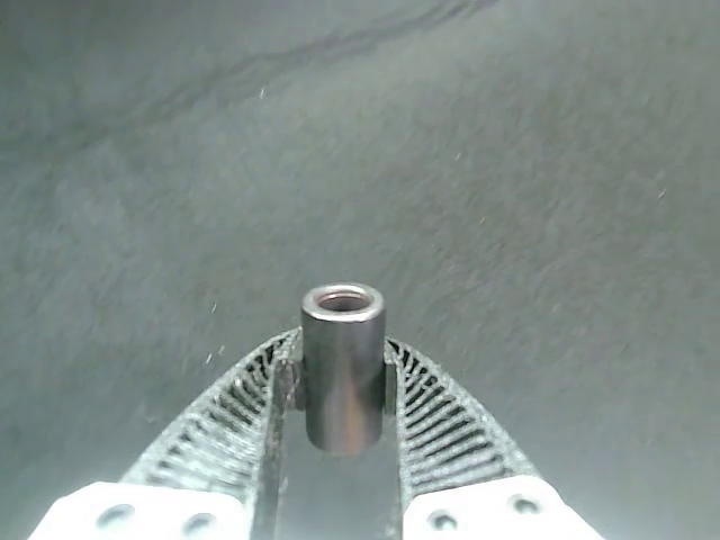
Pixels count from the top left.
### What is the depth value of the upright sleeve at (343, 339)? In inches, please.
4.4

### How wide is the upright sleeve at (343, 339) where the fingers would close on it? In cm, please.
2.0

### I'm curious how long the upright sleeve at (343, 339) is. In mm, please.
41

